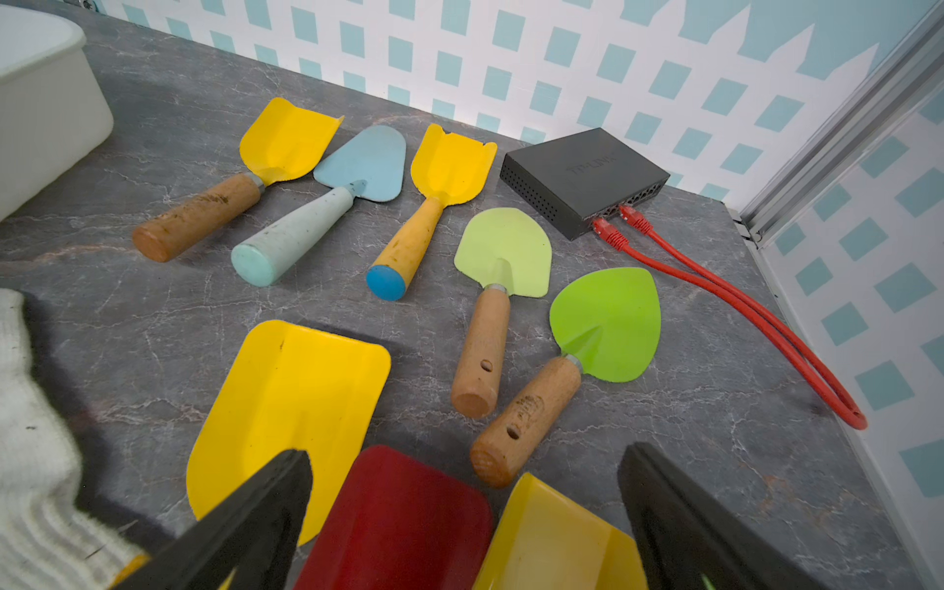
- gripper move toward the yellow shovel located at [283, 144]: 6.5 inches left, 2.4 inches up and 10.0 inches forward
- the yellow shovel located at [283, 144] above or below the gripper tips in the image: above
